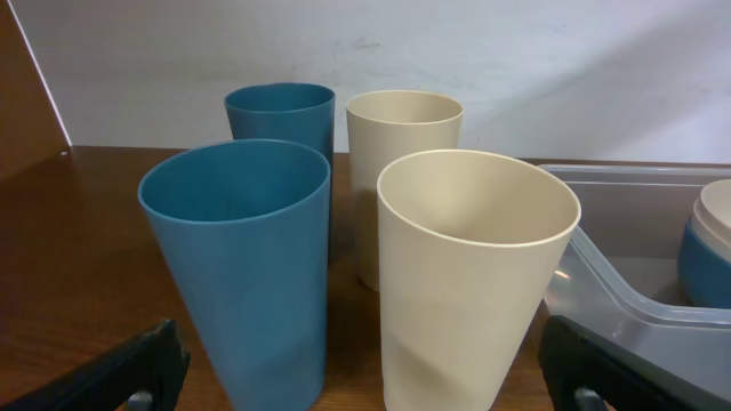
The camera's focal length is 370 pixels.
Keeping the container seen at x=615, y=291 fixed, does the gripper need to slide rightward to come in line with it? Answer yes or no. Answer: yes
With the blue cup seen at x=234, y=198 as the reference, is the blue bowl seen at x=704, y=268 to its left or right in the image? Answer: right
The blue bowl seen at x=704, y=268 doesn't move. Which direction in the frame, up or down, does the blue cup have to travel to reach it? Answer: down
